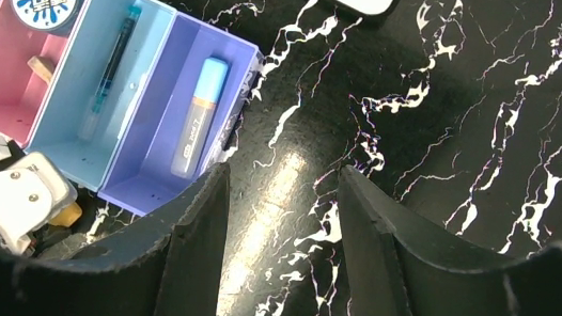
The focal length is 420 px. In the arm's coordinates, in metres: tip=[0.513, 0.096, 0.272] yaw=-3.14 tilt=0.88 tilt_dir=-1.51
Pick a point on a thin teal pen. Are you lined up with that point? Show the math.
Thin teal pen: at (111, 72)
Spot straight below the gripper: (304, 140)
Offset right in the image ≈ -0.190 m
Offset up in the image ≈ 0.068 m
Image right, in the arm's axes = (cos(yaw), sin(yaw)) = (cos(-3.14), sin(-3.14)) = (-1.000, -0.002)
Image up, in the arm's axes = (-sin(yaw), cos(yaw)) = (0.002, -1.000)
Move = offset right × image right + offset up × image up = -0.190 × (-1.000, -0.002) + 0.068 × (0.002, -1.000) = (0.190, -0.068) m
New position = tip + move = (0.513, 0.096) + (0.190, -0.068) = (0.703, 0.028) m
Distance to move = √(0.190² + (-0.068)²) = 0.202 m
Lined up (within 0.02 m)? 0.202 ≥ 0.02, so no
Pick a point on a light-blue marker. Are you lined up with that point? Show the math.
Light-blue marker: at (198, 114)
Spot straight below the gripper: (304, 140)
Offset right in the image ≈ -0.099 m
Offset up in the image ≈ 0.025 m
Image right, in the arm's axes = (cos(yaw), sin(yaw)) = (cos(-3.14), sin(-3.14)) = (-1.000, -0.002)
Image up, in the arm's axes = (-sin(yaw), cos(yaw)) = (0.002, -1.000)
Move = offset right × image right + offset up × image up = -0.099 × (-1.000, -0.002) + 0.025 × (0.002, -1.000) = (0.099, -0.025) m
New position = tip + move = (0.513, 0.096) + (0.099, -0.025) = (0.612, 0.071) m
Distance to move = √(0.099² + (-0.025)²) = 0.102 m
Lined up (within 0.02 m)? 0.102 ≥ 0.02, so no
